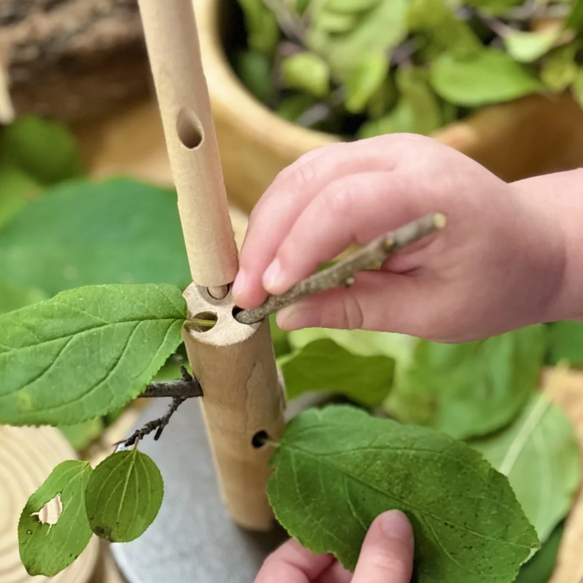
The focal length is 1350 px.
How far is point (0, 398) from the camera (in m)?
0.377
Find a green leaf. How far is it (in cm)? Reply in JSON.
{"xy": [406, 480], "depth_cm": 45.5}
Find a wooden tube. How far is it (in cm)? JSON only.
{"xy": [190, 131], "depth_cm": 38.9}
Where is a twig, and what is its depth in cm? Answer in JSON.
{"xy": [346, 266], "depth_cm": 37.8}
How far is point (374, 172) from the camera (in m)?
0.400
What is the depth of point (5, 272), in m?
0.652
